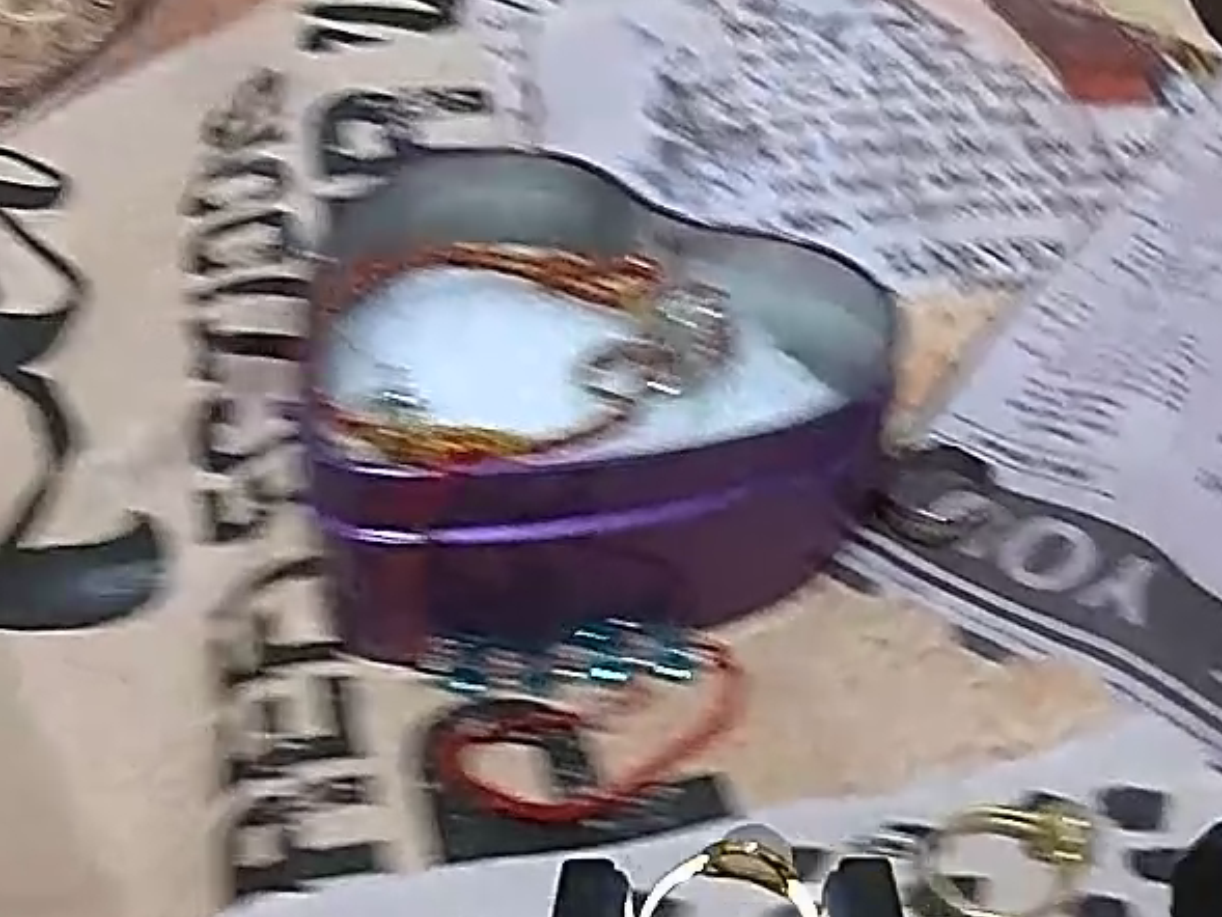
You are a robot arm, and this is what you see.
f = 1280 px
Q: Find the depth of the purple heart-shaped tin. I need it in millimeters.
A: about 170 millimetres
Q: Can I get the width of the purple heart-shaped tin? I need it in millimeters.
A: about 91 millimetres
